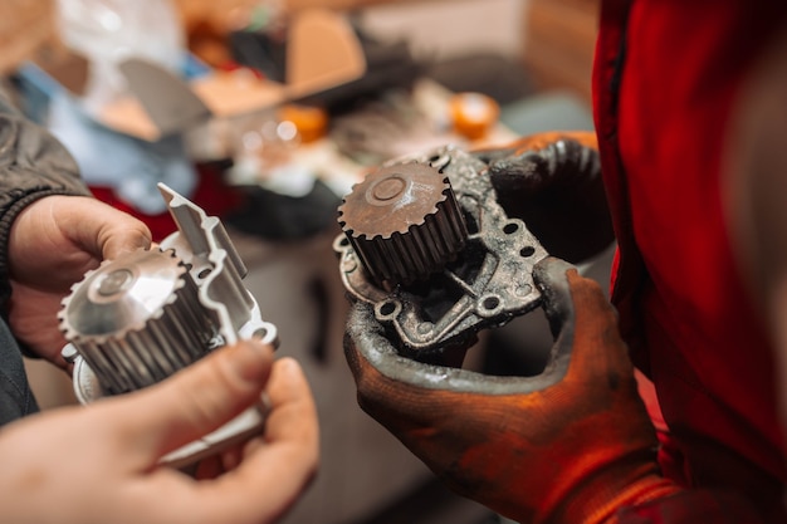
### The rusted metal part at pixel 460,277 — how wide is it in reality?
9.7 cm

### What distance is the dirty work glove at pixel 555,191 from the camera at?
57.5 cm

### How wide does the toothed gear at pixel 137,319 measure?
5.9 cm

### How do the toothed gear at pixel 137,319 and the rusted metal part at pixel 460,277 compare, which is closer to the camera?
the toothed gear

